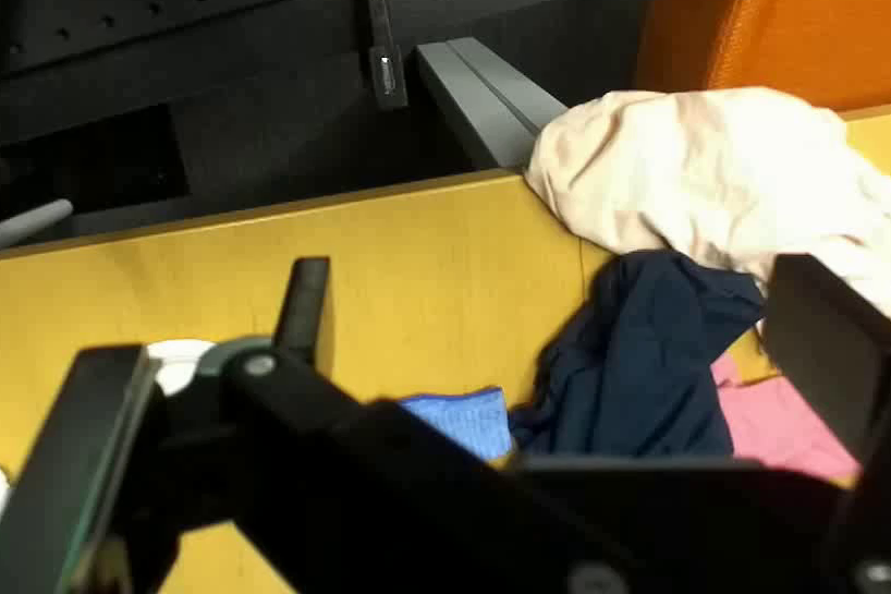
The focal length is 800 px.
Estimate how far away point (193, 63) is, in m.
0.47
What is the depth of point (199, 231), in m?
0.66
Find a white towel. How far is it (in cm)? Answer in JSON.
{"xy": [722, 176], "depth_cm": 64.9}
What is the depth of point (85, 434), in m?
0.10
